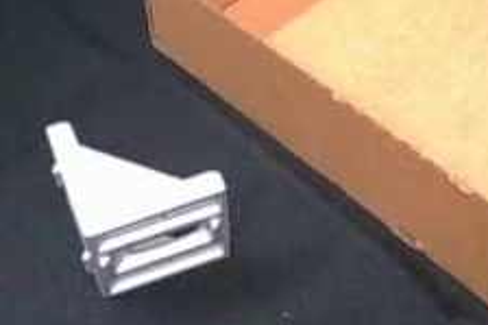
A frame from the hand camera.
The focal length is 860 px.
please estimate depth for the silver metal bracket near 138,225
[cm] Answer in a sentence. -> The camera's distance to the silver metal bracket near 138,225 comes out to 22.7 cm.
